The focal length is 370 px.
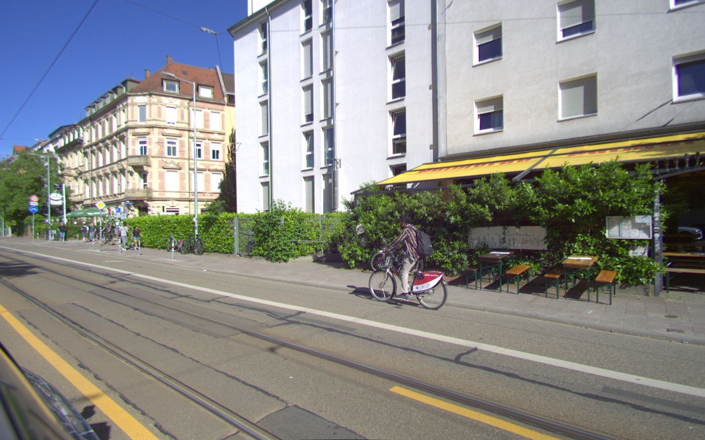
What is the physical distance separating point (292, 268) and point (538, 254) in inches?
293

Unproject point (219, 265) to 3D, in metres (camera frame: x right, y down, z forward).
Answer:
(-4.84, 1.72, 13.88)

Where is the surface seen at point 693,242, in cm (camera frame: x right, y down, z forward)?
(826, 54, 872)

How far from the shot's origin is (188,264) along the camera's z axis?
576 inches

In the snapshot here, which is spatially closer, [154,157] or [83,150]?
[154,157]

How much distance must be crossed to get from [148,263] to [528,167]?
14.3 meters

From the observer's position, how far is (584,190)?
7650 millimetres

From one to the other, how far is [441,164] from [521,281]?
261 inches

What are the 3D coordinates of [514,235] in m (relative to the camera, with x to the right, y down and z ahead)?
(4.10, 0.39, 8.96)

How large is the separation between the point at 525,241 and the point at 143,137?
42137mm

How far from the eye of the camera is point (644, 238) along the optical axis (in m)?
7.35

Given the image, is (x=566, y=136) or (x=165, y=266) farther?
(x=165, y=266)

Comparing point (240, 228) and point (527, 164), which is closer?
point (527, 164)

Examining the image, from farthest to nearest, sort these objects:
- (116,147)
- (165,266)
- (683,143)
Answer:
(116,147), (165,266), (683,143)

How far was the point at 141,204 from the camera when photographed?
131 feet

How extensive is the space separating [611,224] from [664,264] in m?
1.12

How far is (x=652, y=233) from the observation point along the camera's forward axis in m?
7.24

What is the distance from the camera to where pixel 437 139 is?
1631cm

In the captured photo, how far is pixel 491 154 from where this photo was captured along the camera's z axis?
14241 mm

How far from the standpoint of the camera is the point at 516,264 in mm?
8762

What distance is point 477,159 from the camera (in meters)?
14.1

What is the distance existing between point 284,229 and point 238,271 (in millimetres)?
2992

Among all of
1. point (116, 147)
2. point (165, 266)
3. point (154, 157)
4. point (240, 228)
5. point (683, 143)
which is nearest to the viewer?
point (683, 143)
